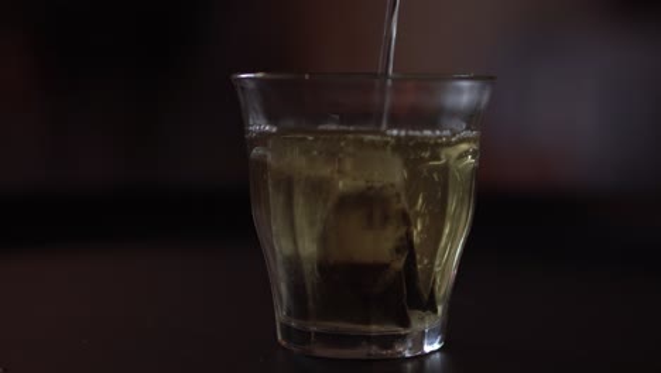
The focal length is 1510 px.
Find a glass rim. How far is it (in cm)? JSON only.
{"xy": [358, 75], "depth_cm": 48.6}
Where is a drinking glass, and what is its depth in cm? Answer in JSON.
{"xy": [362, 204], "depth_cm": 49.5}
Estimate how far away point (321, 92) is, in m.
0.491
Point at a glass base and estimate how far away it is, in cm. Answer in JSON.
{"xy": [359, 342], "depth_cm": 49.7}
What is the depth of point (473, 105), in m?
0.506
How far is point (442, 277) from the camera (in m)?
0.514
